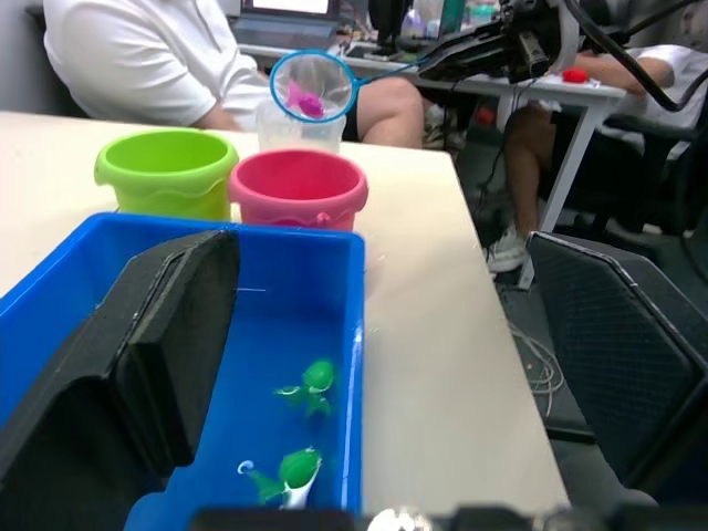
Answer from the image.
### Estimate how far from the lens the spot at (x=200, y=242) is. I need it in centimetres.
7.9 centimetres

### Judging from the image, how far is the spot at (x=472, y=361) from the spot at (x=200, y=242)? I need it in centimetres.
28.2 centimetres

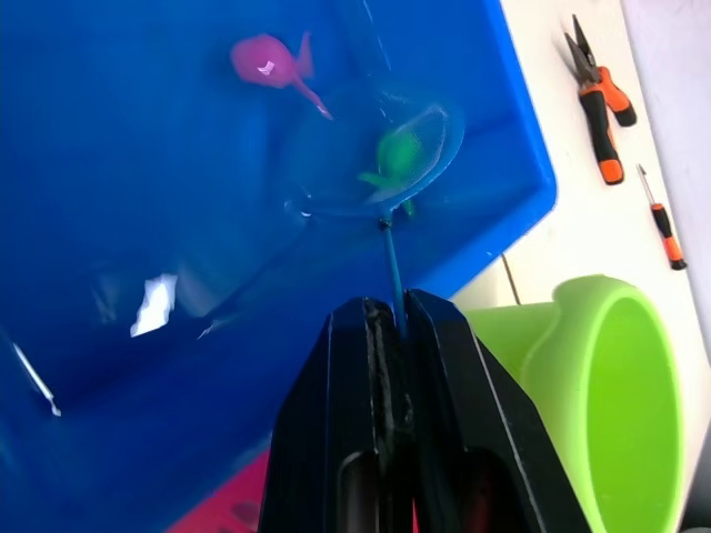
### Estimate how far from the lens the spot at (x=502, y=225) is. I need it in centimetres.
17.0 centimetres

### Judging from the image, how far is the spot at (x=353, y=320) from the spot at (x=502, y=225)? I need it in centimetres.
11.1 centimetres

